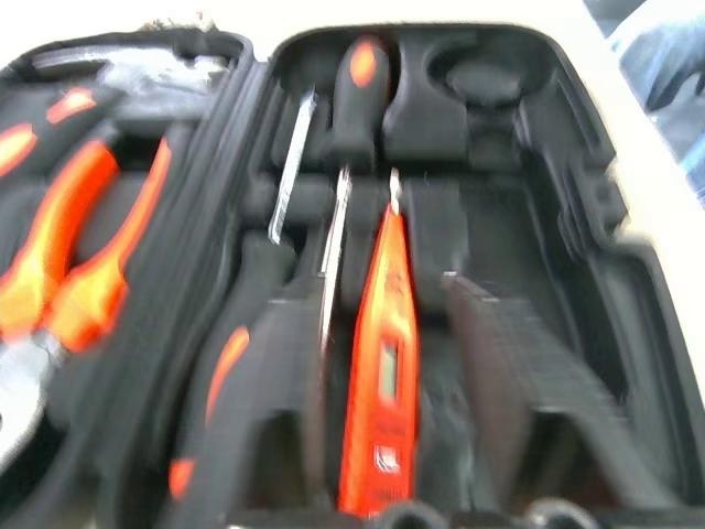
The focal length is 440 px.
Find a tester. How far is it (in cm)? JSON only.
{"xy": [379, 364], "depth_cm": 11.3}
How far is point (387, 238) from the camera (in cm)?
14.6
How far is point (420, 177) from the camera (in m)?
0.18
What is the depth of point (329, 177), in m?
0.17
